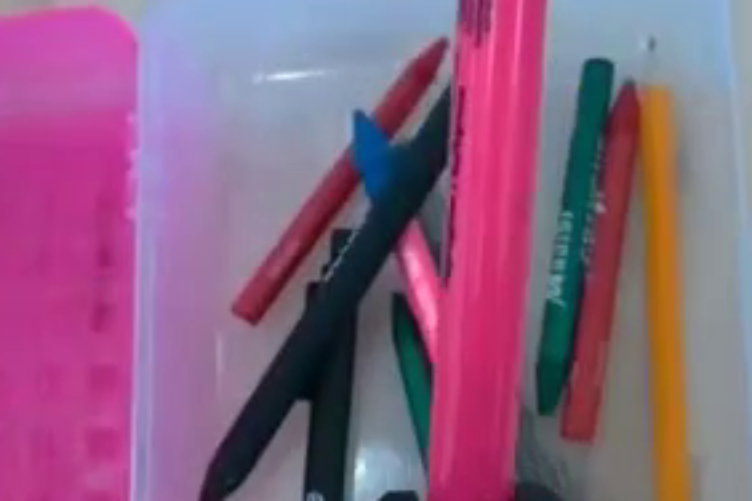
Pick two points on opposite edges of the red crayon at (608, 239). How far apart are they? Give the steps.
Physical size ≈ 8.6 cm
Endpoints: (577, 441), (632, 85)
Size in pixels = sqrt((632 - 577)^2 + (441 - 85)^2) = 360 px
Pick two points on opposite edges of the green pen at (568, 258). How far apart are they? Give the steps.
Physical size ≈ 8.6 cm
Endpoints: (547, 415), (597, 58)
Size in pixels = sqrt((597 - 547)^2 + (415 - 58)^2) = 360 px
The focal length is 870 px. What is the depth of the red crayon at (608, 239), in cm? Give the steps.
Depth = focal length * physical size / size in pixels = 870 * 8.6 / 360 = 20.8 cm
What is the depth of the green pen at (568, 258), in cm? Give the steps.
Depth = focal length * physical size / size in pixels = 870 * 8.6 / 360 = 20.8 cm
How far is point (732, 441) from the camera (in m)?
0.201
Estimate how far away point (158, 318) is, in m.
0.198
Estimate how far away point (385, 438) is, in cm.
21.4
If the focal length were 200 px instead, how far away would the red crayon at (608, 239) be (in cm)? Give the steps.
Depth = focal length * physical size / size in pixels = 200 * 8.6 / 360 = 4.8 cm
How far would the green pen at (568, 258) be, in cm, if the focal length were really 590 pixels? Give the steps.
Depth = focal length * physical size / size in pixels = 590 * 8.6 / 360 = 14.1 cm
